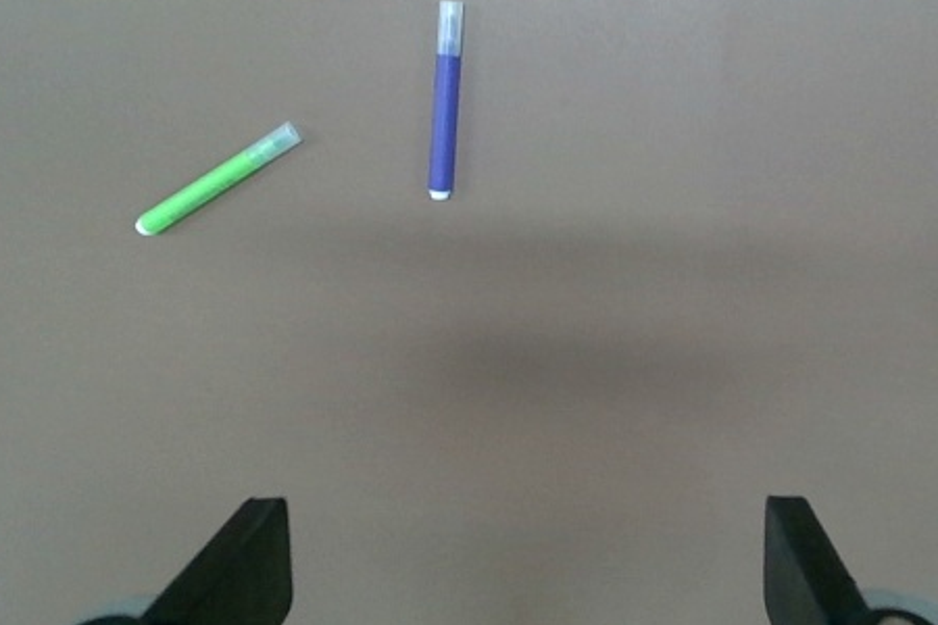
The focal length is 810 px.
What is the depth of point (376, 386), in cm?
58.5
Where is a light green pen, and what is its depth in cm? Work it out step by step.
Position in the image: (278, 140)
Edges: (138, 232), (296, 131)
Apparent size = √((296 − 138)² + (232 − 131)²) = 188 px
Physical size ≈ 13.5 cm
Distance from the camera = focal length × physical size / apparent size = 810 × 13.5 / 188 = 58.2 cm
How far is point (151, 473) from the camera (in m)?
0.603
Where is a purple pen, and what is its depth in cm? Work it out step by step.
Position in the image: (451, 9)
Edges: (440, 199), (452, 3)
Apparent size = √((452 − 440)² + (199 − 3)²) = 196 px
Physical size ≈ 13.0 cm
Distance from the camera = focal length × physical size / apparent size = 810 × 13.0 / 196 = 53.7 cm
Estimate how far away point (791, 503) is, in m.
0.143
